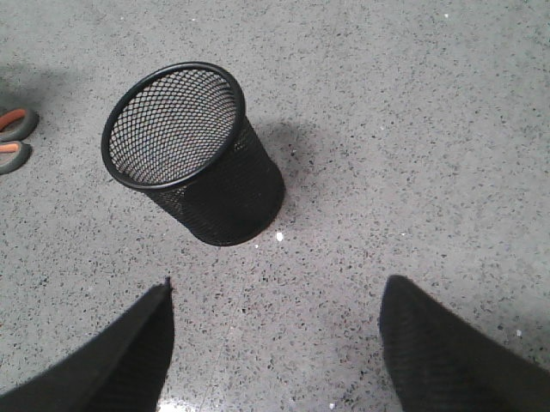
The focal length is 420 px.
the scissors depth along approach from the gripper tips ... 33.5 centimeters.
